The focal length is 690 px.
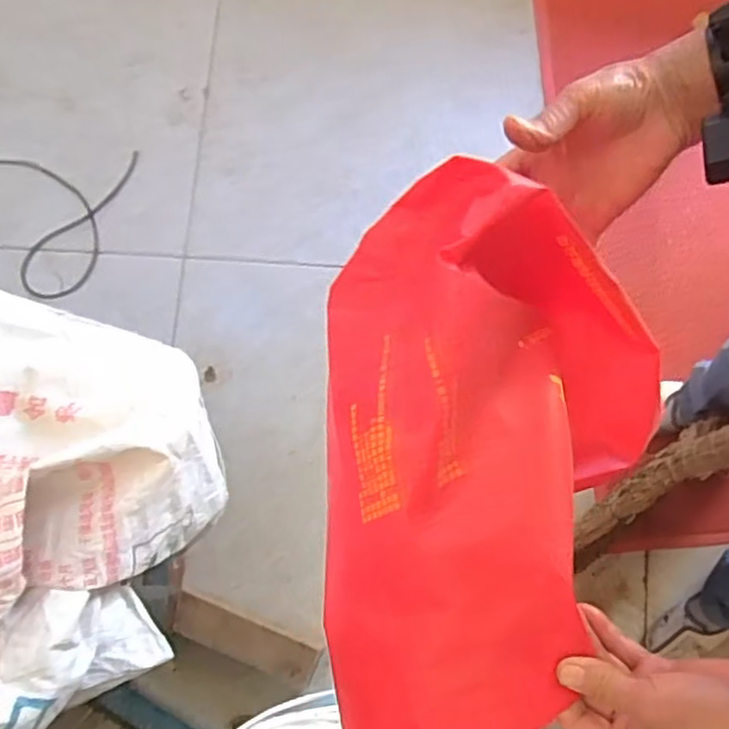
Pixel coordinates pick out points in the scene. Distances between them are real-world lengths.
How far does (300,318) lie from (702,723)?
105.5 cm

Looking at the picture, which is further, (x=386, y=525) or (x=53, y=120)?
(x=53, y=120)

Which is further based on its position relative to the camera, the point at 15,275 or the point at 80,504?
the point at 15,275

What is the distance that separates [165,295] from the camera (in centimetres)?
132.4

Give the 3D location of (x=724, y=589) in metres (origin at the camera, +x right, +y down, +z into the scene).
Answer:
(0.509, 0.318, 0.873)

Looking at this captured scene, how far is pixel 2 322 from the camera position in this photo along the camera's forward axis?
0.768 m

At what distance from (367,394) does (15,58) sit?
1.477 metres

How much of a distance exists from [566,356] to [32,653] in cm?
57.5

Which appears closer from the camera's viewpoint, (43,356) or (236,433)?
(43,356)

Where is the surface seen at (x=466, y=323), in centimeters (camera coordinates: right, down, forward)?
(5.5, -2.0, 36.8)

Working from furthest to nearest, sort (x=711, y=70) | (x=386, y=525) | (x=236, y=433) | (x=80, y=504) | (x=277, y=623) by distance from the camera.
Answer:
(x=236, y=433), (x=277, y=623), (x=80, y=504), (x=711, y=70), (x=386, y=525)

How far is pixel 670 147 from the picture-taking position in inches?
16.64

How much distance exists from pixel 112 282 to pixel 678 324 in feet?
3.384

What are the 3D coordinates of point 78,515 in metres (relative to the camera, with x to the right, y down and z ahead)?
(-0.281, 0.157, 0.725)

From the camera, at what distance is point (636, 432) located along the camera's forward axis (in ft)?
1.506

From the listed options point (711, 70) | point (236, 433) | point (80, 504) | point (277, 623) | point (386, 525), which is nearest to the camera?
point (386, 525)

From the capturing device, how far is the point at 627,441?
46.0cm

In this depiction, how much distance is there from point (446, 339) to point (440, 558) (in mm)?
113

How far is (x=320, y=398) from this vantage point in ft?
3.994

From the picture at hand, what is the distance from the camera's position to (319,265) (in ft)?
4.323

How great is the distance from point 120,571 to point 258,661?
0.393 meters

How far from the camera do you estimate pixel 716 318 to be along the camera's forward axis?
1.202 metres

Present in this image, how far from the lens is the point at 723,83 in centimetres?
39.7
